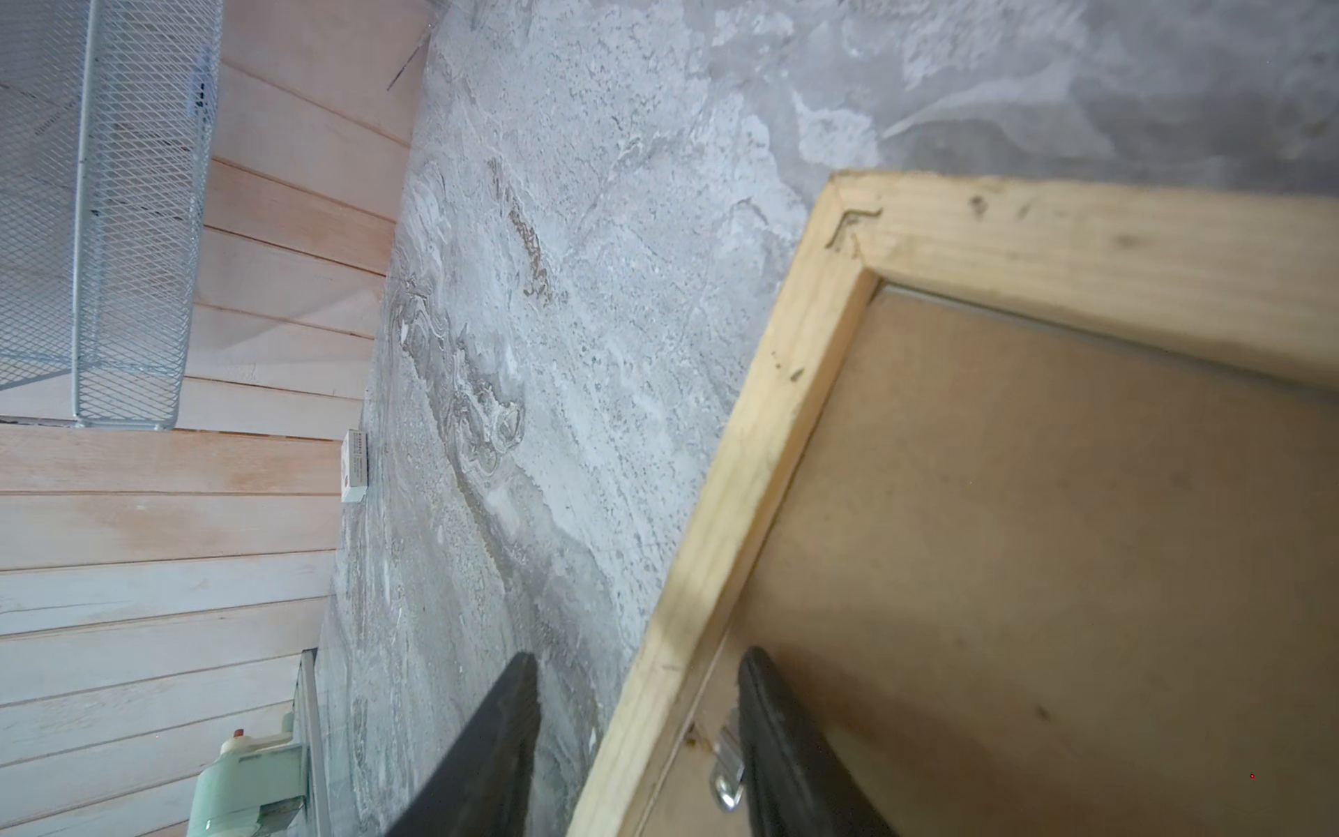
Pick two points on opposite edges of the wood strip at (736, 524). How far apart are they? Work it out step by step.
True size ~ 1.5 cm
Endpoints: (696, 507), (765, 536)
Size in the image = sqrt((765 - 696)**2 + (536 - 507)**2) = 75 px
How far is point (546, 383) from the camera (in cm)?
19.6
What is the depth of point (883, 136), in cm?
9.9
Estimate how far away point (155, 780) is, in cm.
54.9
